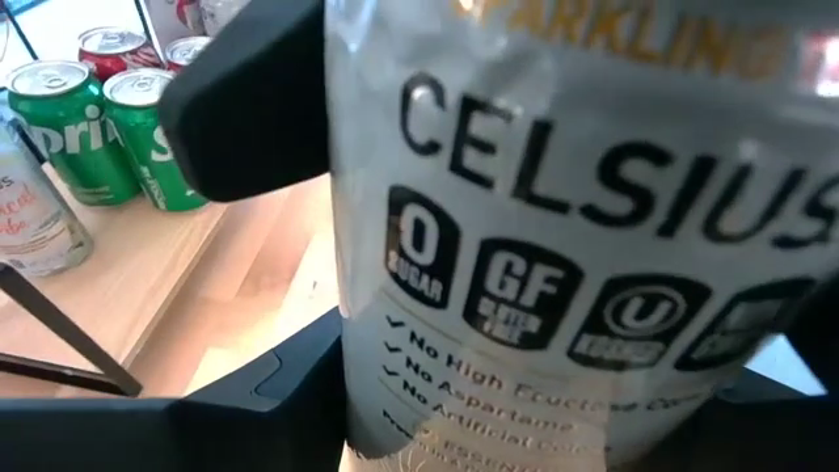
Fingers open to 9 cm. Is the tall can seen at (57, 98) narrow enough for them? yes
Measured from the camera's view, what's the offset of the tall can seen at (57, 98) from the red can seen at (114, 50) in left/right, up/down and forward/back? left: 2.4 cm, down: 5.0 cm and back: 2.7 cm
